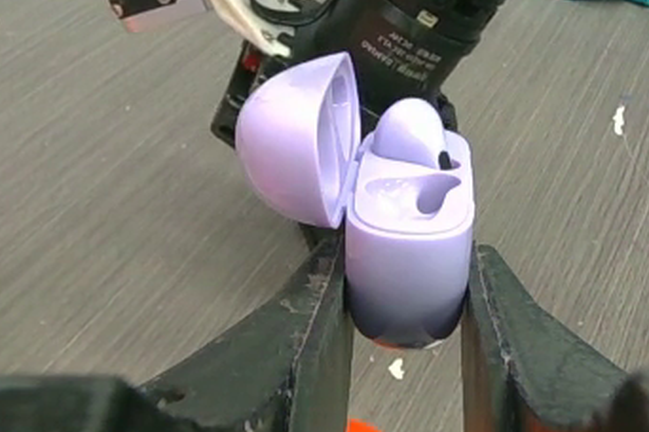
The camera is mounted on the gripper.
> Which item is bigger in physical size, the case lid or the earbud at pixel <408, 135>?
The case lid.
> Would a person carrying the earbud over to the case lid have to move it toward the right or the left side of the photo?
Left.
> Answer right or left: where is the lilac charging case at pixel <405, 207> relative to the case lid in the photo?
Right.
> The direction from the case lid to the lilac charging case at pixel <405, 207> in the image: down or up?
Down.
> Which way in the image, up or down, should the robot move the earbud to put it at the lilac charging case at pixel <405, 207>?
Down.
